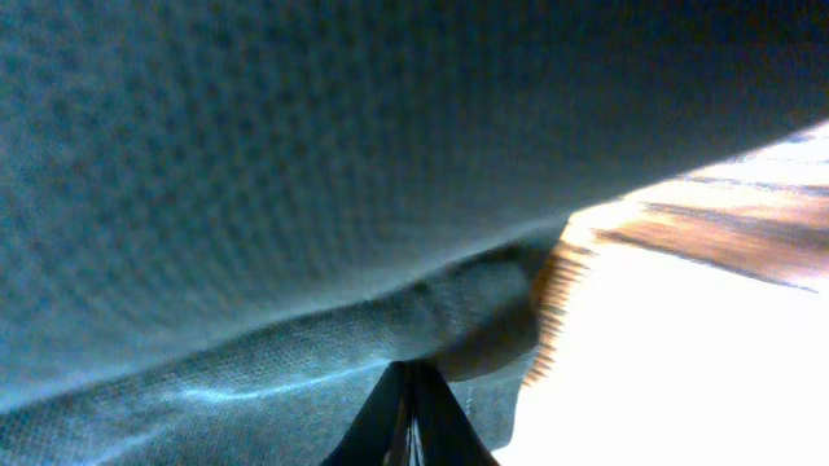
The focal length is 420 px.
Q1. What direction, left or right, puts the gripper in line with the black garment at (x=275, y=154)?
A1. Left.

